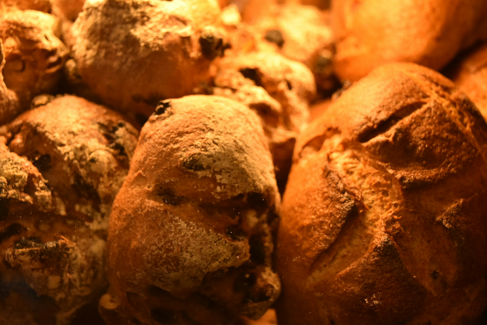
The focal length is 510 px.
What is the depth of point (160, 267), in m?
0.203
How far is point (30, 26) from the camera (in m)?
0.240
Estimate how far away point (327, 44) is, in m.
0.344
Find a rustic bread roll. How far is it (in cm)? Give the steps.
Pixel: (270, 98)
Edges: (245, 54), (290, 166)
Span in pixels = √((290 − 245)² + (166 − 54)²) = 121 px
Real span ≈ 6.5 cm
Depth = focal length × real span ÷ span in pixels = 510 × 6.5 ÷ 121 = 27.4 cm
